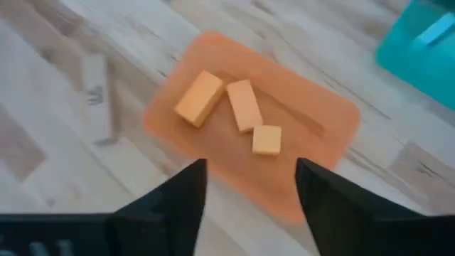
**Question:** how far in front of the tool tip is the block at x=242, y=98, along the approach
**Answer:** Roughly 0.179 m

